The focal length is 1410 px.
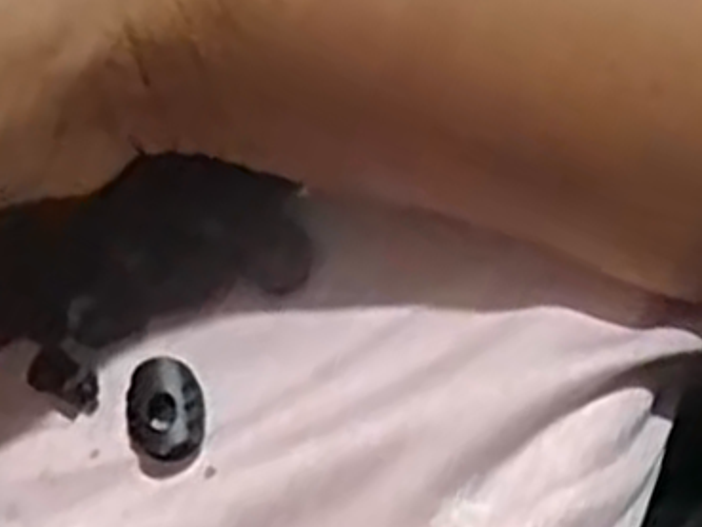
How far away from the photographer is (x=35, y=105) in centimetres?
26.7

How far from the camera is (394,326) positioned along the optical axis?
32.5 centimetres

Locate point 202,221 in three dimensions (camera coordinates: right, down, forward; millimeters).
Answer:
(-35, -10, 342)

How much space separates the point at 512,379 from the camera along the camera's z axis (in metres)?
0.317

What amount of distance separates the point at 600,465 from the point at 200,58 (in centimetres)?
12.6

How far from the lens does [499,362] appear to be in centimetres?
31.9

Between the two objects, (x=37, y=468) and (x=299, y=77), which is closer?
(x=299, y=77)

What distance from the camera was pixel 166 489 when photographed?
0.315 m

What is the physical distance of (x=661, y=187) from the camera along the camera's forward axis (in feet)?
0.968

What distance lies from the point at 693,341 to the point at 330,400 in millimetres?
84

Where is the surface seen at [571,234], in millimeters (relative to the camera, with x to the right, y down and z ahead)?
(49, -6, 312)

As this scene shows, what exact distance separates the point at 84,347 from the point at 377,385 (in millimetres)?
69

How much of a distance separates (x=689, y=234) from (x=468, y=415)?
0.205ft

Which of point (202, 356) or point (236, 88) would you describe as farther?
point (202, 356)

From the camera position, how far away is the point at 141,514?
31.4cm

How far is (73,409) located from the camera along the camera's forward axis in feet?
1.070

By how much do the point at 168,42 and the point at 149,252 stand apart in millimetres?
77

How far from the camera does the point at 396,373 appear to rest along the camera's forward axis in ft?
1.048

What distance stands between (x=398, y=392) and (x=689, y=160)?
8.2cm

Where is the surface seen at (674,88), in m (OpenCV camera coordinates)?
(0.065, -0.035, 0.284)
